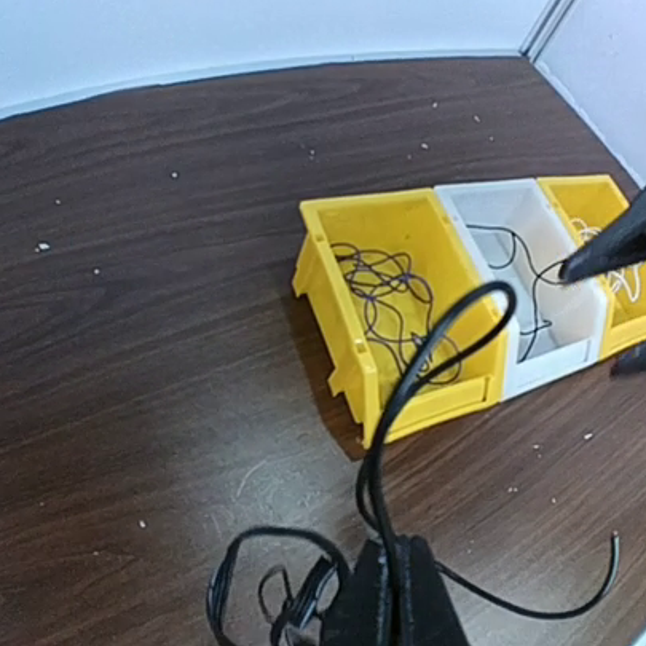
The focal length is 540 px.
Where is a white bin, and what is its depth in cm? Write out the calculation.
Pixel: (488, 209)
Edge pixels: (500, 183), (563, 375)
Apparent size = sqrt((563 - 500)^2 + (375 - 183)^2) = 202 px
Real size ≈ 18.2 cm
Depth = focal length * real size / apparent size = 540 * 18.2 / 202 = 48.7 cm
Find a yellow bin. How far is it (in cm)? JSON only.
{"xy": [396, 224], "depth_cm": 44.8}
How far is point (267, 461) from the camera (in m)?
0.359
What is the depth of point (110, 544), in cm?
28.9
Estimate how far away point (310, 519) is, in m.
0.346
